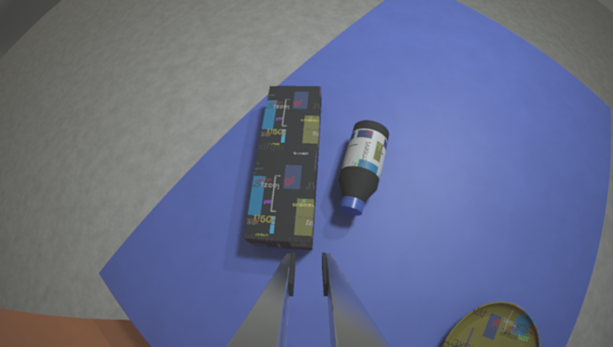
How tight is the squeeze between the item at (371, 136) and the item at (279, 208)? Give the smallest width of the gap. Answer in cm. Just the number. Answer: 2.9
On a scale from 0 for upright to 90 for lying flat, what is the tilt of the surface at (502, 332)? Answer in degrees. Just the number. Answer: 90
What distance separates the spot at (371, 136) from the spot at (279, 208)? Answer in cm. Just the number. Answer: 15.0
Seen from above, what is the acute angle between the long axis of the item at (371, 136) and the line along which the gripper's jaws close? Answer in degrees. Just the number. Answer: 72
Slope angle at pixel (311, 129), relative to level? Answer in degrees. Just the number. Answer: 0
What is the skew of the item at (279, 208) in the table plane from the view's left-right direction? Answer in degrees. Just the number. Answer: 86
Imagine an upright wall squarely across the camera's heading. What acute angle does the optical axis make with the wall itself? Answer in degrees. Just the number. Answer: 25
